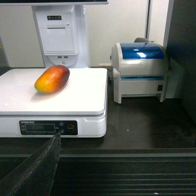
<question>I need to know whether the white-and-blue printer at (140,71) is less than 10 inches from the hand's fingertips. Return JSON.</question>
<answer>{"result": false}</answer>
